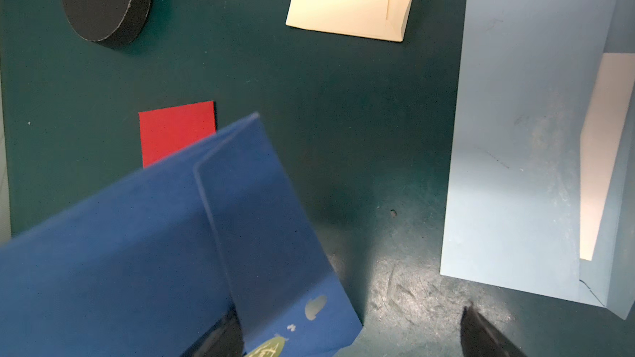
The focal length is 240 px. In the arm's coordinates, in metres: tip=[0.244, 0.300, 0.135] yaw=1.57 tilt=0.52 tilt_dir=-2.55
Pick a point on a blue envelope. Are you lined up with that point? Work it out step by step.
Blue envelope: at (171, 278)
Where the gripper would land: (389, 246)
Offset right in the picture ≈ -0.044 m
Offset up in the picture ≈ 0.026 m, after correcting for the viewing angle (in raw pixels, the point is below the landing spot)
Picture right, in the arm's axes = (cos(yaw), sin(yaw)) = (cos(1.57), sin(1.57)) = (0.001, 1.000)
Picture up, in the arm's axes = (-sin(yaw), cos(yaw)) = (-1.000, 0.001)
Move = offset right × picture right + offset up × picture up = -0.044 × (0.001, 1.000) + 0.026 × (-1.000, 0.001) = (-0.026, -0.044) m
Goal = tip + move = (0.244, 0.300) + (-0.026, -0.044) = (0.218, 0.256) m
Distance to move = √((-0.026)² + (-0.044)²) = 0.051 m
Lined up (within 0.02 m)? 0.051 ≥ 0.02, so no
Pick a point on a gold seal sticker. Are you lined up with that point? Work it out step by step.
Gold seal sticker: at (263, 356)
Where the gripper would land: (389, 246)
Offset right in the picture ≈ -0.054 m
Offset up in the picture ≈ -0.036 m
Picture right, in the arm's axes = (cos(yaw), sin(yaw)) = (cos(1.57), sin(1.57)) = (0.001, 1.000)
Picture up, in the arm's axes = (-sin(yaw), cos(yaw)) = (-1.000, 0.001)
Move = offset right × picture right + offset up × picture up = -0.054 × (0.001, 1.000) + (-0.036) × (-1.000, 0.001) = (0.036, -0.054) m
Goal = tip + move = (0.244, 0.300) + (0.036, -0.054) = (0.280, 0.246) m
Distance to move = √(0.036² + (-0.054)²) = 0.065 m
Lined up (within 0.02 m)? 0.065 ≥ 0.02, so no
